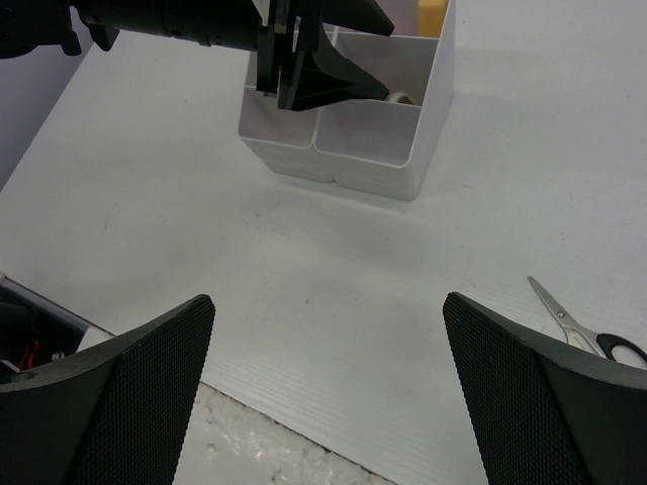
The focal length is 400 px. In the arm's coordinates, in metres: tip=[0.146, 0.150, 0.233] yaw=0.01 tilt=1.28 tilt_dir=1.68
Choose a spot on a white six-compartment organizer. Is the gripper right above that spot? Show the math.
White six-compartment organizer: pixel (367, 146)
Where the gripper would land: (416, 360)
Gap right in the image: about -0.030 m
Gap up in the image: about 0.217 m
Image right, in the arm's axes = (cos(yaw), sin(yaw)) = (cos(0.01), sin(0.01)) = (1.000, 0.010)
Image up, in the arm's axes = (-sin(yaw), cos(yaw)) = (-0.010, 1.000)
Move = gap right * image right + gap up * image up = -0.030 * (1.000, 0.010) + 0.217 * (-0.010, 1.000) = (-0.032, 0.217) m
Target = tip + move = (0.146, 0.150) + (-0.032, 0.217) = (0.114, 0.367) m
Length of the move = sqrt((-0.032)^2 + 0.217^2) = 0.219 m
Lined up (within 0.02 m)? 0.219 >= 0.02, so no
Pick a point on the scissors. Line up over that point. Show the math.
Scissors: pixel (603, 344)
Where the gripper would land: (416, 360)
Gap right in the image: about 0.145 m
Gap up in the image: about 0.005 m
Image right, in the arm's axes = (cos(yaw), sin(yaw)) = (cos(0.01), sin(0.01)) = (1.000, 0.010)
Image up, in the arm's axes = (-sin(yaw), cos(yaw)) = (-0.010, 1.000)
Move = gap right * image right + gap up * image up = 0.145 * (1.000, 0.010) + 0.005 * (-0.010, 1.000) = (0.145, 0.006) m
Target = tip + move = (0.146, 0.150) + (0.145, 0.006) = (0.291, 0.156) m
Length of the move = sqrt(0.145^2 + 0.006^2) = 0.145 m
Already lined up (within 0.02 m)? 0.145 >= 0.02, so no
